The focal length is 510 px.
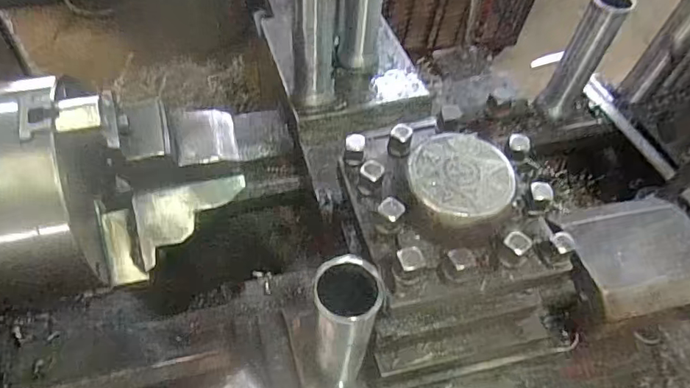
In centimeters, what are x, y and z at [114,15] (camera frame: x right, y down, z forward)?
(-104.7, -80.4, 223.8)

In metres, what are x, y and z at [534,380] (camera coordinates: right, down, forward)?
(0.185, 0.185, 0.521)

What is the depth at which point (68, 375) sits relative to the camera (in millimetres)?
502

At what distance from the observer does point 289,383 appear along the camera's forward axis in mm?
512

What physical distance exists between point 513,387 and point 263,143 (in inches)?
16.44

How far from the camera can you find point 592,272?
0.495 metres

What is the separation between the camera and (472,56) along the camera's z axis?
0.816 m

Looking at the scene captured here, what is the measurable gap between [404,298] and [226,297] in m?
0.270

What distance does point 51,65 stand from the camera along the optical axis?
1.809m

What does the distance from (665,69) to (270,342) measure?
0.660 m

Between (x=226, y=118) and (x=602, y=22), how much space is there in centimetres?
49.9

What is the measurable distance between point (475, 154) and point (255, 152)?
351mm

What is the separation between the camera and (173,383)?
1.897ft

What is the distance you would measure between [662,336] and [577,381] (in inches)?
4.65

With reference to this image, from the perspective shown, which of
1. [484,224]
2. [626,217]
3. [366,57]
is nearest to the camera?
[484,224]

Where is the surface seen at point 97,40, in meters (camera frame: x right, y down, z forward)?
(-1.029, -0.634, 2.043)

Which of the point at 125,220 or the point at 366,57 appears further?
the point at 366,57

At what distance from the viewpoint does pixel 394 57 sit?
726mm

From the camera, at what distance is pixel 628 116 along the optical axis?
2.671 ft

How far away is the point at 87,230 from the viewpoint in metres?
0.440

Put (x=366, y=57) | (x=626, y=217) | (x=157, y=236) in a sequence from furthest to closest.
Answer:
(x=366, y=57)
(x=626, y=217)
(x=157, y=236)

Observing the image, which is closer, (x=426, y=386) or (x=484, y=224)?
(x=484, y=224)

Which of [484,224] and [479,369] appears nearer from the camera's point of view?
[484,224]
